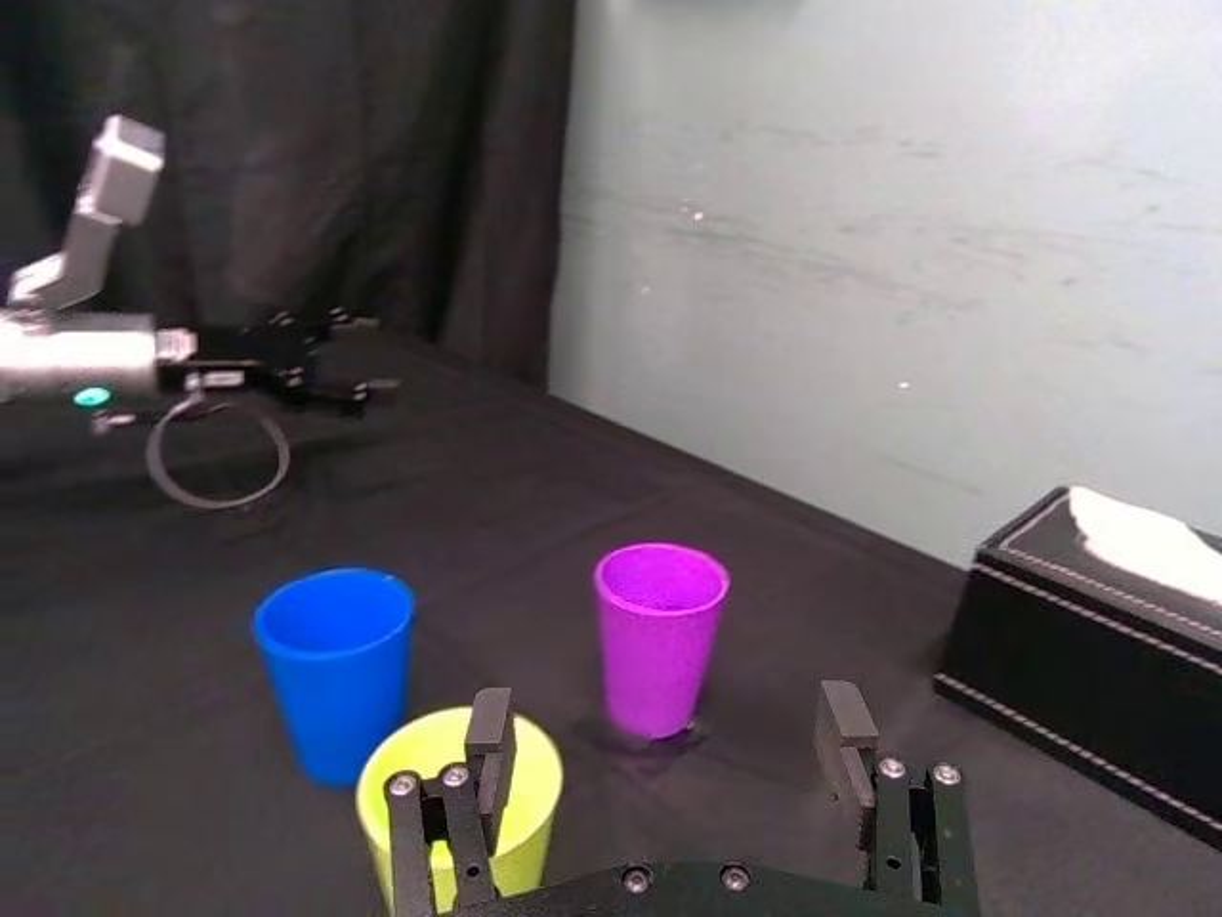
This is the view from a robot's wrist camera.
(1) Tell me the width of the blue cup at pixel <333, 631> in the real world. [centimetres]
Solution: 5.4 centimetres
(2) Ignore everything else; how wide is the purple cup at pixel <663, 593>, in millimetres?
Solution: 52 millimetres
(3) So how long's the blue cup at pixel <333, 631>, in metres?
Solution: 0.095 metres
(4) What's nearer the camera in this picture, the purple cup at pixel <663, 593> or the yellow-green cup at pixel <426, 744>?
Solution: The yellow-green cup
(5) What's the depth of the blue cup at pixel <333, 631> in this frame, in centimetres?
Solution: 35.3 centimetres
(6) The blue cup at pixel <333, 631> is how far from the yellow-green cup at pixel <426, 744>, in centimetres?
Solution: 11.2 centimetres
